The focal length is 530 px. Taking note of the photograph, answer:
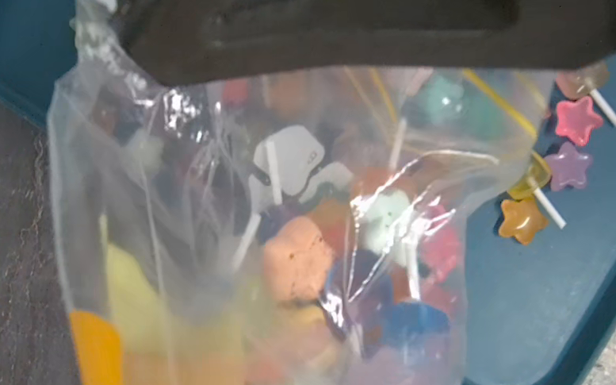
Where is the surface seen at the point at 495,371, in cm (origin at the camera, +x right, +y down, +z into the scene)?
(9.0, 8.3, 26.8)

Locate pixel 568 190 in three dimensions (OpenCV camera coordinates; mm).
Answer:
(124, 2, 284)

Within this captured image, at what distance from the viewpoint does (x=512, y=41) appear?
0.320 feet

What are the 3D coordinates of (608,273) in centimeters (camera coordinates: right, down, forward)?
(14.0, 3.9, 27.5)

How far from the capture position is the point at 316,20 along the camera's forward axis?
0.095 m

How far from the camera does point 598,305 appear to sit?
273mm

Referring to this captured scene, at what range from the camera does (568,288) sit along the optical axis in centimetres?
27.4

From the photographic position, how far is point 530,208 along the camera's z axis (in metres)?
0.279

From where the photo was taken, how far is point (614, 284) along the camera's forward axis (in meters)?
0.273

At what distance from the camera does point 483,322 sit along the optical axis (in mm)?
272

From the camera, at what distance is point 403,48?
3.87 inches

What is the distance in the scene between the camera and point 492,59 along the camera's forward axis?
100 millimetres
